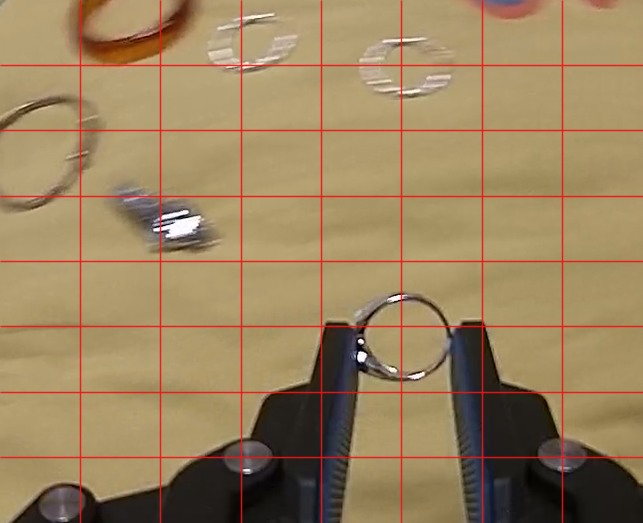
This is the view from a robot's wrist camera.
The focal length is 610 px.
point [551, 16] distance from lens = 31.8cm
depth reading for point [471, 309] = 23.7cm
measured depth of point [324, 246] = 25.4cm
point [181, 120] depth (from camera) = 29.0cm
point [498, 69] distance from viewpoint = 29.7cm
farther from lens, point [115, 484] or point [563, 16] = Point [563, 16]
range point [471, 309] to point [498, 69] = 13.7cm
